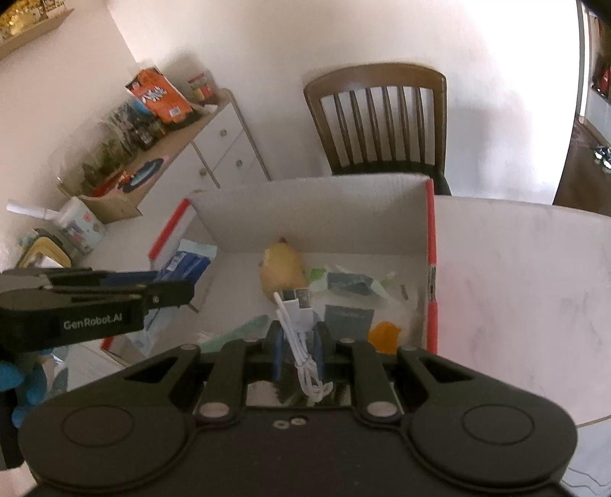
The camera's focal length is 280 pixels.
As seen in the photo, which lies farther from the camera: pixel [447, 269] or pixel [370, 80]?
=> pixel [370, 80]
Estimate the camera's range to pixel [225, 273].
=> 37.6 cm
Based on this photo, what's the distance between pixel [370, 80] and pixel [525, 212]?
=> 67.9 cm
